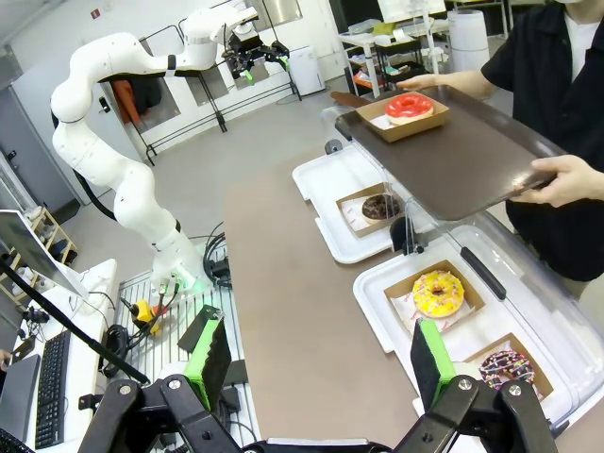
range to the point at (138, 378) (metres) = 0.7
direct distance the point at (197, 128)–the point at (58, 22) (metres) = 2.2
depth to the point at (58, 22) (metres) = 2.5
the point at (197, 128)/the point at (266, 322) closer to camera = point at (266, 322)
